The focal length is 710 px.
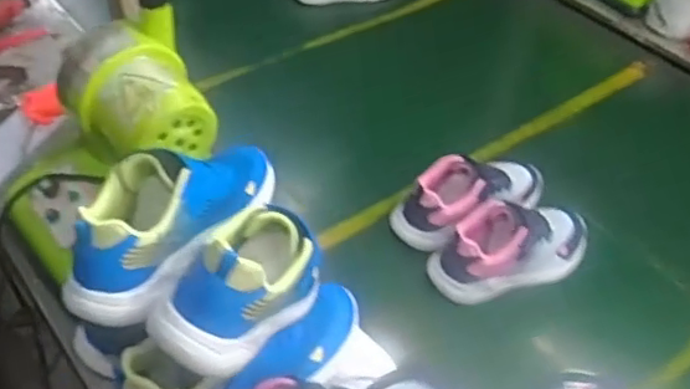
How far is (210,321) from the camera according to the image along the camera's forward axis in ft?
1.777

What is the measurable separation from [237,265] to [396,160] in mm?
1139

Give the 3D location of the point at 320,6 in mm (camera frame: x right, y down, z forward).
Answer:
(-43, -328, 1233)

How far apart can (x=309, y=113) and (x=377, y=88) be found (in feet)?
0.634

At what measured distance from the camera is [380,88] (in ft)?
5.244

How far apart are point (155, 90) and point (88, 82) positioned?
0.073 meters

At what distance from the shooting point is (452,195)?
861 millimetres

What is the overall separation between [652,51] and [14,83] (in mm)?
1002

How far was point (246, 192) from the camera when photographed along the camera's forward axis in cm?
70.6

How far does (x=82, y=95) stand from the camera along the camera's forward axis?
27.65 inches

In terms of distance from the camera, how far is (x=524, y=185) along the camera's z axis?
0.915 m

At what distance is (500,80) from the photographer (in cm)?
139.1

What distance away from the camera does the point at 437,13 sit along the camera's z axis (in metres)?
1.441

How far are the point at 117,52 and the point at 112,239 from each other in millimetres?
229

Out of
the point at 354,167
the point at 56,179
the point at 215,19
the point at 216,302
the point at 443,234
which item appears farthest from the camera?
the point at 354,167

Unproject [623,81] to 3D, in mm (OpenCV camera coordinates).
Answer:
(417, -171, 1102)

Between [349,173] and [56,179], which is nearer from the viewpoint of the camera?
[56,179]

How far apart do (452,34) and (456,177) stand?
64.9 centimetres

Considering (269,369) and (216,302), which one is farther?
(269,369)

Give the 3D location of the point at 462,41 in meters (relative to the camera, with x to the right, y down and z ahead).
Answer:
(0.232, -0.305, 1.427)

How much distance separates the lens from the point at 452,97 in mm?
1497

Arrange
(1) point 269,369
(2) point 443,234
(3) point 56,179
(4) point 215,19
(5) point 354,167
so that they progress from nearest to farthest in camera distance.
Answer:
(1) point 269,369 < (3) point 56,179 < (2) point 443,234 < (4) point 215,19 < (5) point 354,167

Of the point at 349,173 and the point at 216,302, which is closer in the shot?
the point at 216,302
